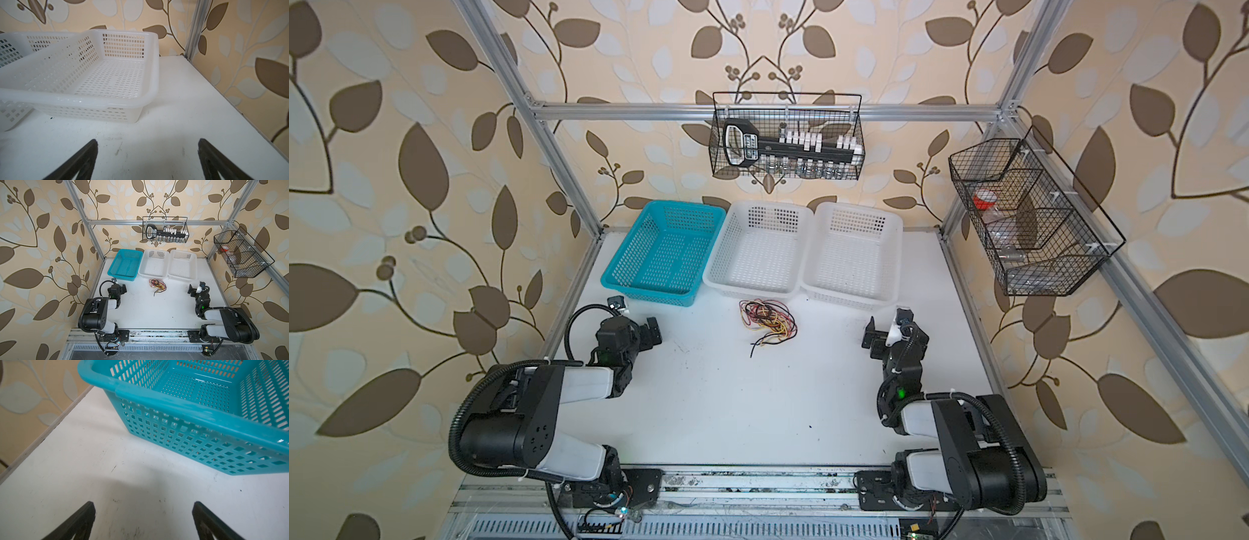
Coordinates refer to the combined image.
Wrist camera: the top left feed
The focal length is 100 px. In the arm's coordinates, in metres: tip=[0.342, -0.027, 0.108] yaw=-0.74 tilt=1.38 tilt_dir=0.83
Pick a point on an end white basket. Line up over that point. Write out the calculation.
End white basket: at (87, 99)
Where the gripper would land: (145, 176)
Offset right in the picture ≈ -0.074 m
Offset up in the picture ≈ 0.047 m
Picture right, in the arm's axes = (cos(yaw), sin(yaw)) = (cos(-0.74), sin(-0.74)) = (0.738, -0.674)
Picture up, in the arm's axes = (-sin(yaw), cos(yaw)) = (0.674, 0.738)
Move = offset right × picture right + offset up × picture up = -0.074 × (0.738, -0.674) + 0.047 × (0.674, 0.738) = (-0.023, 0.085) m
Goal = tip + move = (0.342, -0.027) + (-0.023, 0.085) = (0.319, 0.058) m
Length of the move = √((-0.023)² + 0.085²) = 0.088 m
Already lined up (within 0.02 m)? 0.088 ≥ 0.02, so no
